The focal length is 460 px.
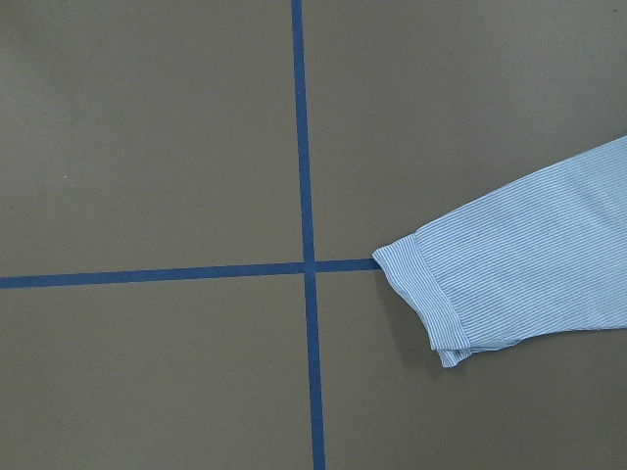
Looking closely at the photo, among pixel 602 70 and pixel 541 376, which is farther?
pixel 602 70

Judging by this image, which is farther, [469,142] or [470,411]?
[469,142]

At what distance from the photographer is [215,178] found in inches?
16.35

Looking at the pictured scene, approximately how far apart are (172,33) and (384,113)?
218 mm

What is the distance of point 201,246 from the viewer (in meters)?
0.405

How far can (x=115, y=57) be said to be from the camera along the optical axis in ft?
1.428

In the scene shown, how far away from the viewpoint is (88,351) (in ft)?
1.277

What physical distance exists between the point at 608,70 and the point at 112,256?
49.5 centimetres

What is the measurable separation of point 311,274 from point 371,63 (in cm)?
21.0

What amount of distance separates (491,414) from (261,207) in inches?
10.46

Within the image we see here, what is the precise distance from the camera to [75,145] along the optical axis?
0.420 meters

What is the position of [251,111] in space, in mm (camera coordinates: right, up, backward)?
(-59, 119, -426)

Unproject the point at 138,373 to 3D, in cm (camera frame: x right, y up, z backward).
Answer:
(-14.9, -11.5, -38.6)

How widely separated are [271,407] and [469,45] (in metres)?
0.381

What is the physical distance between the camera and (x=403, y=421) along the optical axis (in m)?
0.381

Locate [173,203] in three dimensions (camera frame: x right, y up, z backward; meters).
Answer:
(-0.126, 0.031, -0.411)

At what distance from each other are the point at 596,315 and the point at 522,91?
0.704ft

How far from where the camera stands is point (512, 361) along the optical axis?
0.390 m

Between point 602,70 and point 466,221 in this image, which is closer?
point 466,221

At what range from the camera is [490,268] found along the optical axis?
398 millimetres

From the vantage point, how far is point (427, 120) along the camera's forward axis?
426mm
